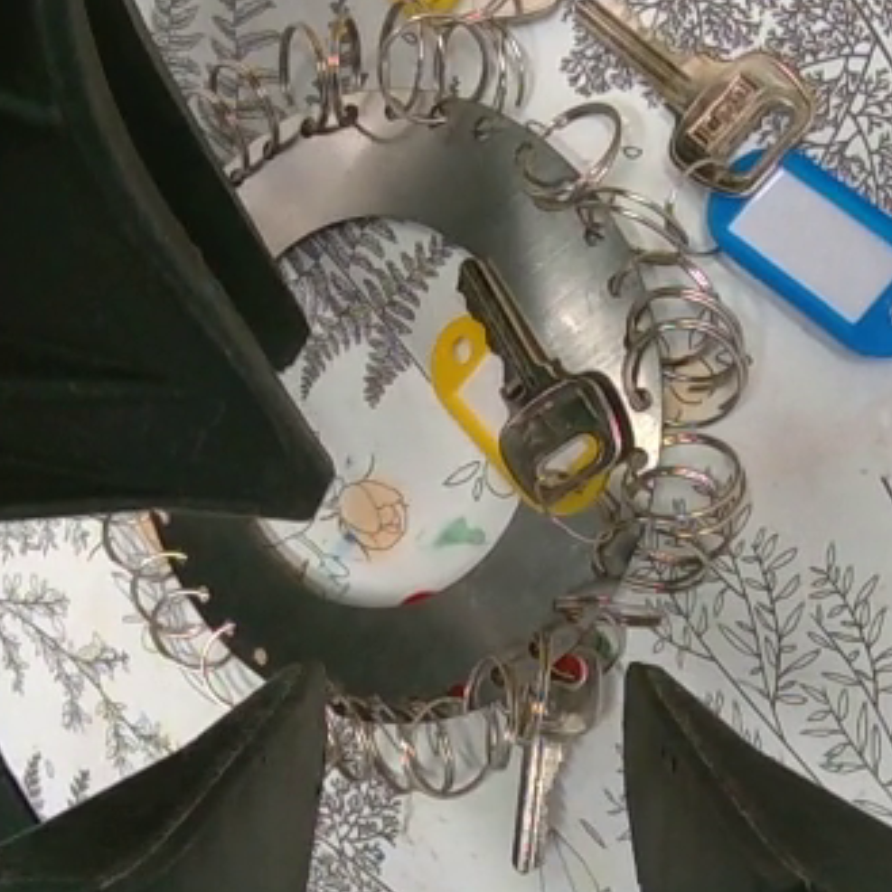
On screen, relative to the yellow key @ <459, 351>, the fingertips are lower.
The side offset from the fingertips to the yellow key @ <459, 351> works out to 4 mm left.
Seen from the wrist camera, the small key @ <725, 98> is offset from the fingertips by 47 mm right.
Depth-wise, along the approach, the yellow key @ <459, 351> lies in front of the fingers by 100 mm.
